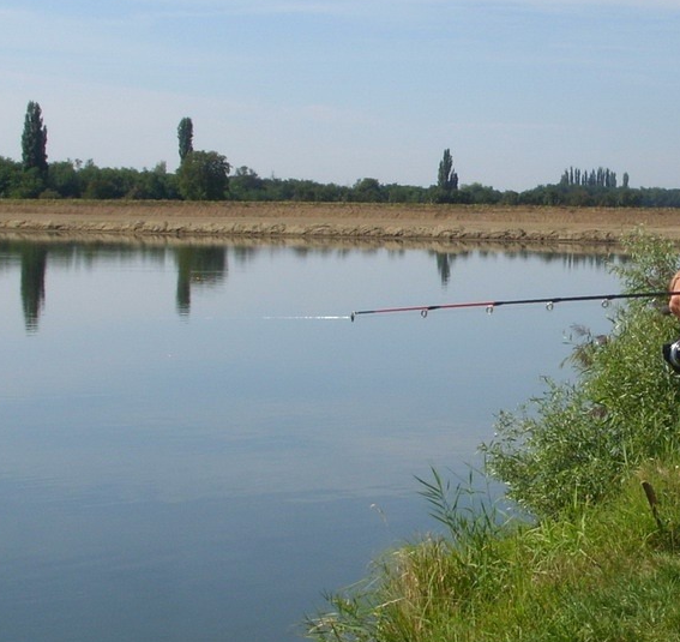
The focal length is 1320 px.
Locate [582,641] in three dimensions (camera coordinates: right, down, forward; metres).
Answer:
(1.08, 1.42, 5.89)

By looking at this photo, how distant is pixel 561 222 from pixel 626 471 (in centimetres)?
6249

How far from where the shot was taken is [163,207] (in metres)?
77.1

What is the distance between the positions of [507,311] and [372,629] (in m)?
23.8

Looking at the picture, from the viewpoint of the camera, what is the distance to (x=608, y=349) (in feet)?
41.9

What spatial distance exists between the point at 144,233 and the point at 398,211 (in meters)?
14.5

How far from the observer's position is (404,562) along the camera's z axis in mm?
9067

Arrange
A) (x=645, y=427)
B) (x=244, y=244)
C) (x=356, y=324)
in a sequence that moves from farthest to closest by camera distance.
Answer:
(x=244, y=244), (x=356, y=324), (x=645, y=427)

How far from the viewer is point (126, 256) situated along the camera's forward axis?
173 ft

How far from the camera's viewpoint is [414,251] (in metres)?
63.3

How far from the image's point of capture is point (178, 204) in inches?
3056

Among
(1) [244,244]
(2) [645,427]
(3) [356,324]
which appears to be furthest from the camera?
(1) [244,244]

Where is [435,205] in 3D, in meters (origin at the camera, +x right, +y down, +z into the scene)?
(5.57, -6.69, 76.52)

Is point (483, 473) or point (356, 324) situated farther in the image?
point (356, 324)

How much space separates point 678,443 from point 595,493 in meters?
1.02

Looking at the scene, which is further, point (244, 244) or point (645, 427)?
point (244, 244)

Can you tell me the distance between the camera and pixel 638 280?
12.9m

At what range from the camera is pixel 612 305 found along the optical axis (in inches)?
590

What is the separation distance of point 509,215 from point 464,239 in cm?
420

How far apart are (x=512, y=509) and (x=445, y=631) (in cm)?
415

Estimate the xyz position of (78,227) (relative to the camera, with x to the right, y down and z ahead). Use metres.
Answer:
(-14.48, -5.19, 73.44)

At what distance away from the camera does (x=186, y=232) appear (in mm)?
71956
